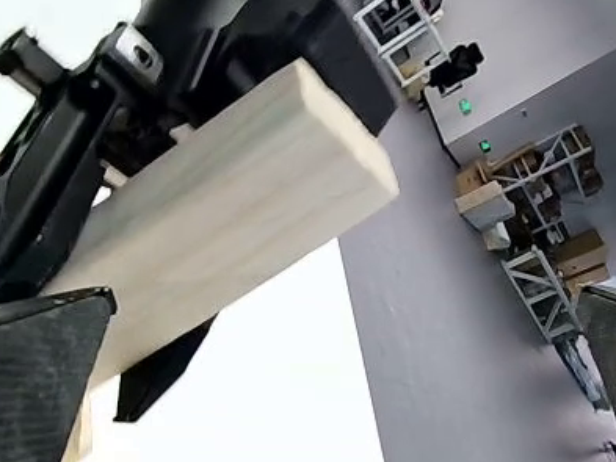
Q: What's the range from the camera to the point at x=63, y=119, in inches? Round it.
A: 6 in
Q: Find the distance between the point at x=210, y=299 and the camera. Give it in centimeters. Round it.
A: 17 cm
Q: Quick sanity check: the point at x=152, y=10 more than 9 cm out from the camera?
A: Yes
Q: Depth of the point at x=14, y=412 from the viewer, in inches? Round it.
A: 3 in
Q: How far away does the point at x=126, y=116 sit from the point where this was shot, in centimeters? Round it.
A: 17 cm
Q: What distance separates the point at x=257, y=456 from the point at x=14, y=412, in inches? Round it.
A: 14 in
